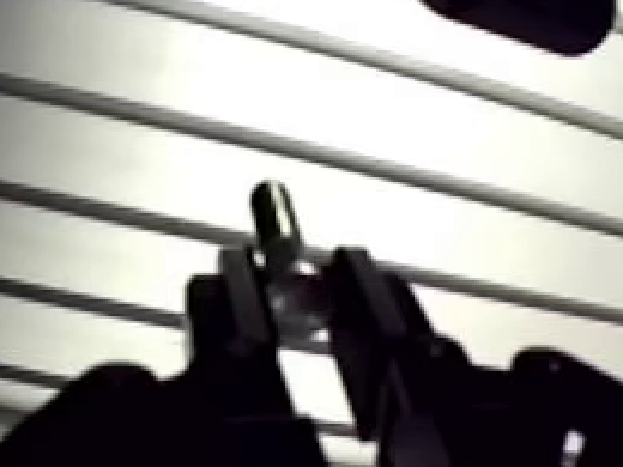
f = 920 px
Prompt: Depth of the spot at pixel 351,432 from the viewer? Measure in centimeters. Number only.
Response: 49.7

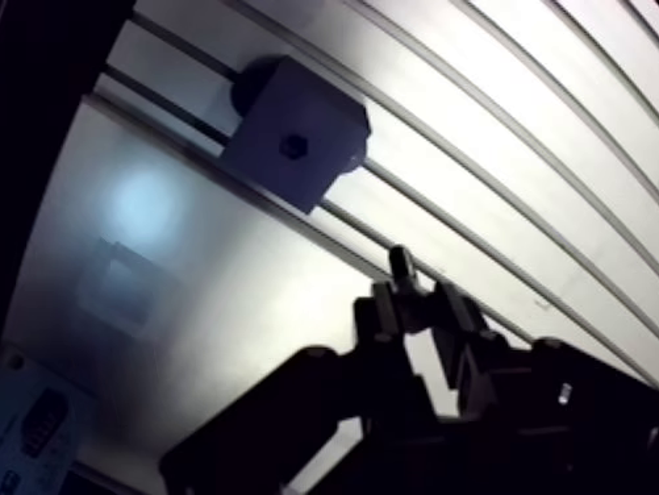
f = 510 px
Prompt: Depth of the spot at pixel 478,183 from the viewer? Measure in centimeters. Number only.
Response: 41.3

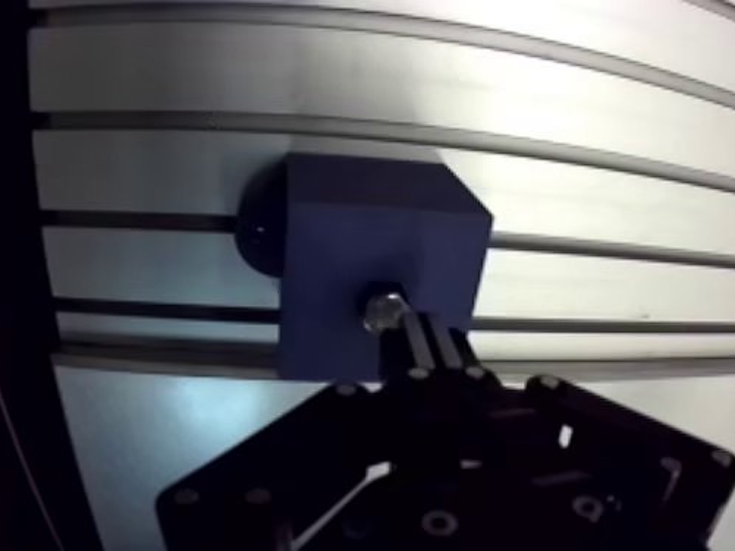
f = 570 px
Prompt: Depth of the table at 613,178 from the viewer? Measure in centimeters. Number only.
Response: 27.7

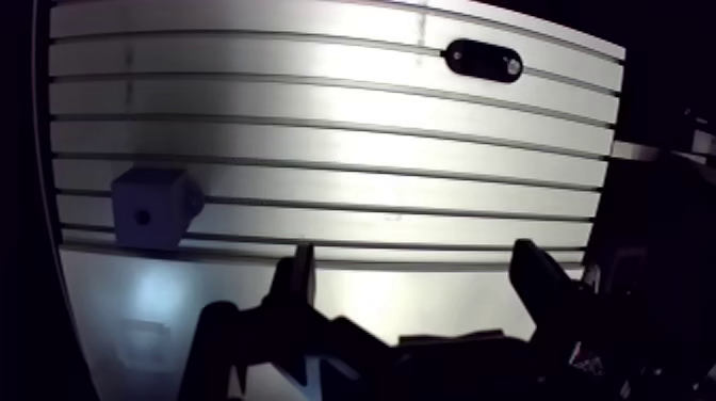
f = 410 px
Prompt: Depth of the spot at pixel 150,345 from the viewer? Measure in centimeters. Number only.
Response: 53.3

